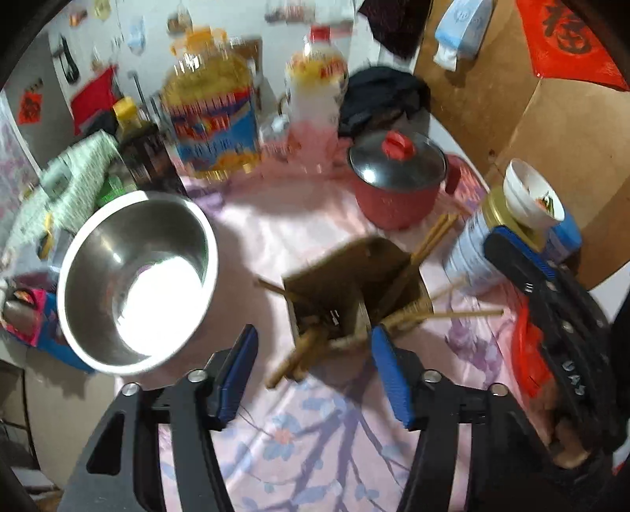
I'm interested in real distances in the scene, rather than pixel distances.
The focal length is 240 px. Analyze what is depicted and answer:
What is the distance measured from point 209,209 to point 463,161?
0.697 m

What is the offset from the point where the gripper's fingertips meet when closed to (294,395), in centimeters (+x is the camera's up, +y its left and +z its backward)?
(-14.2, 3.0, -17.2)

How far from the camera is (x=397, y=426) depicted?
28.6 centimetres

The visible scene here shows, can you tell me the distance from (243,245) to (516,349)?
520 mm

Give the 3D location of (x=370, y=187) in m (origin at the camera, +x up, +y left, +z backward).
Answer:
(0.123, -0.082, -0.347)

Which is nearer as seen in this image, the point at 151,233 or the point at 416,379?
the point at 416,379

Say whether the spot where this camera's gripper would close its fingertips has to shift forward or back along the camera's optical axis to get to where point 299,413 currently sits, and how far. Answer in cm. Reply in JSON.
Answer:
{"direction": "forward", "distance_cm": 16.0}

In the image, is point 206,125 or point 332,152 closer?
point 206,125

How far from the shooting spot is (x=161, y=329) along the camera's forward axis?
1.049 ft

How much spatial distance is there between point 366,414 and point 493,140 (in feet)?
2.544

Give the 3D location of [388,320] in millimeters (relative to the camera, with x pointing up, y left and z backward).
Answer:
(-59, -80, -260)

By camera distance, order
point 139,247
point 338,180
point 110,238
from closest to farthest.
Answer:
point 110,238 → point 139,247 → point 338,180

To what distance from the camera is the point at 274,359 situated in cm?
32.5

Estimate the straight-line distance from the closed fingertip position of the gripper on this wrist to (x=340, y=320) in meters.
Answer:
0.156

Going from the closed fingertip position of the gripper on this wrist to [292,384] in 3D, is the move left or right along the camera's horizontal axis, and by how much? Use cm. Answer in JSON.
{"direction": "left", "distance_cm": 3.3}

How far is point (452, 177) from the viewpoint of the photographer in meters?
0.376

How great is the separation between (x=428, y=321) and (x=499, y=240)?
289 mm

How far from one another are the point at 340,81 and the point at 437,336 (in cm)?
44.0

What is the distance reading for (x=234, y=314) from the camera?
1.151 feet

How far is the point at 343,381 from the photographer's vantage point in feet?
1.039

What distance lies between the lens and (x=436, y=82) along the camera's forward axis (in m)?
0.666

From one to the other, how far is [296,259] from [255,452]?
0.311m

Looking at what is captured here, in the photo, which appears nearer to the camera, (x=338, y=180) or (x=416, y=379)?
(x=416, y=379)

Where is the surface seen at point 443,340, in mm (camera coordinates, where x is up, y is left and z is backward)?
(-120, -210, -350)

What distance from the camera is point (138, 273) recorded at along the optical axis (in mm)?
351

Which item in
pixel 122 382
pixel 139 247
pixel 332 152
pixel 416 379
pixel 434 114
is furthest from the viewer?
pixel 434 114

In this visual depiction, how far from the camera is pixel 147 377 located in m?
0.281
